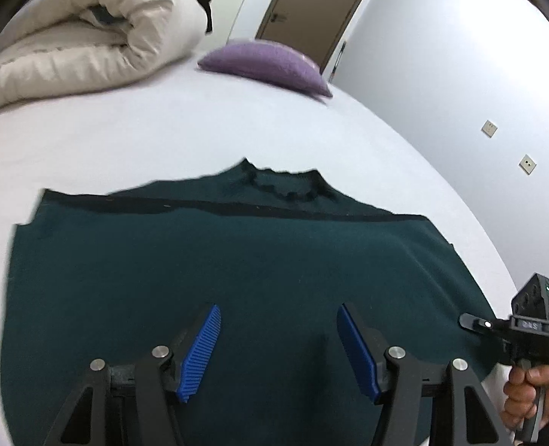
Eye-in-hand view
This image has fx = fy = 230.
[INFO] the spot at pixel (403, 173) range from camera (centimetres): 45.5
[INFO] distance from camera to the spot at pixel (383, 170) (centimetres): 41.8
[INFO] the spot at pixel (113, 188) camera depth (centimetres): 17.9
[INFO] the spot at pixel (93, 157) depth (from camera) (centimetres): 19.6
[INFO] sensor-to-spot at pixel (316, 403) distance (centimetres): 10.4
